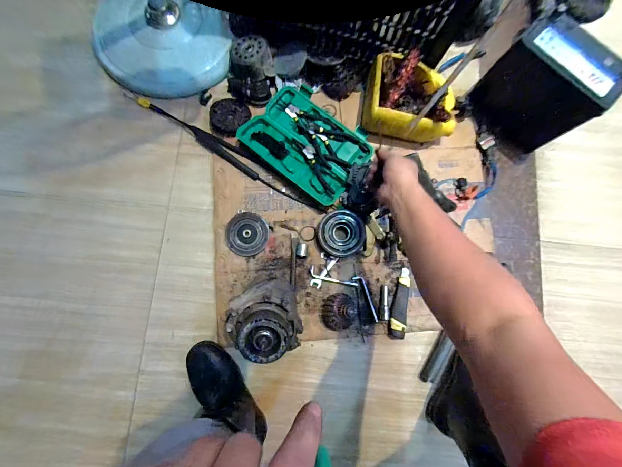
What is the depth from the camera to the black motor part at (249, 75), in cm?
72.0
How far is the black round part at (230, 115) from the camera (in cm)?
71.2
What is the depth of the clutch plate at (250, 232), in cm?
67.2
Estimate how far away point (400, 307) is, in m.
0.646
